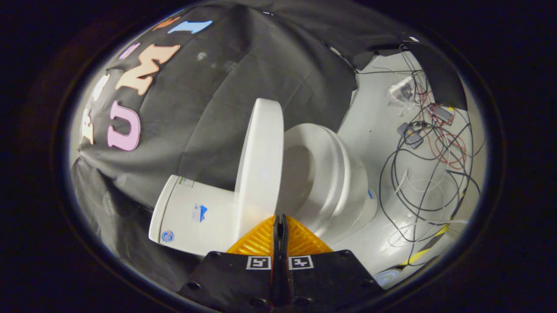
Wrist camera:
Q1. Need depth of point [177, 109] from the camera.
A1. 0.487 m

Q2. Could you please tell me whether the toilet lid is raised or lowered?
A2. It is raised.

Q3. At what distance from the camera does the white toilet near [343, 182] appear?
A3. 0.189 m

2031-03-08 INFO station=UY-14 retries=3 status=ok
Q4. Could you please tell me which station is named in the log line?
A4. The station named in the log line is UY-14.

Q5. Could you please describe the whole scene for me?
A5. A white toilet stands in front of dark sheeting decorated with colourful letters. Tangled wires lie on the pale floor to the right, and a yellow and black gripper reaches in from the bottom.

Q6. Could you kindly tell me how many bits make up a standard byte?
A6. Eight bits.

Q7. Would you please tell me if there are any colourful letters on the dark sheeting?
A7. Yes, there are.

